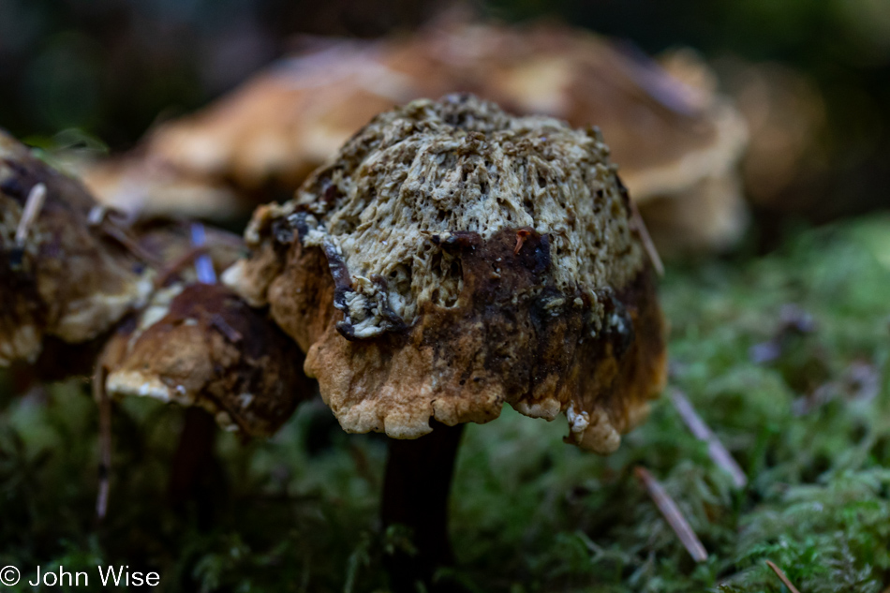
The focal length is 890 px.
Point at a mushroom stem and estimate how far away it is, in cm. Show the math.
Location: (420, 503)
Edge pixels: (412, 591), (431, 421)
Size in the image = √((431 − 412)² + (591 − 421)²) = 171 px
Actual size ≈ 1.9 cm
Distance = focal length × actual size ÷ size in the image = 890 × 1.9 ÷ 171 = 9.9 cm
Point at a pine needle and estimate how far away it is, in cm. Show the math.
Location: (102, 438)
Edge pixels: (100, 363), (104, 517)
Size in the image = √((104 − 100)² + (517 − 363)²) = 154 px
Actual size ≈ 1.8 cm
Distance = focal length × actual size ÷ size in the image = 890 × 1.8 ÷ 154 = 10.4 cm
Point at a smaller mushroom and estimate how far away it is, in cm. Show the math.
Location: (208, 358)
Edge pixels: (118, 332), (313, 390)
Size in the image = √((313 − 118)² + (390 − 332)²) = 203 px
Actual size ≈ 2.1 cm
Distance = focal length × actual size ÷ size in the image = 890 × 2.1 ÷ 203 = 9.2 cm
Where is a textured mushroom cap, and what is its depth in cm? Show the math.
Location: (465, 275)
Edge pixels: (251, 227), (660, 320)
Size in the image = √((660 − 251)² + (320 − 227)²) = 419 px
Actual size ≈ 3.9 cm
Distance = focal length × actual size ÷ size in the image = 890 × 3.9 ÷ 419 = 8.3 cm
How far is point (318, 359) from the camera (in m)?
0.084
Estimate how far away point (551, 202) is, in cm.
8.5
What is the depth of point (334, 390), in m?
0.082
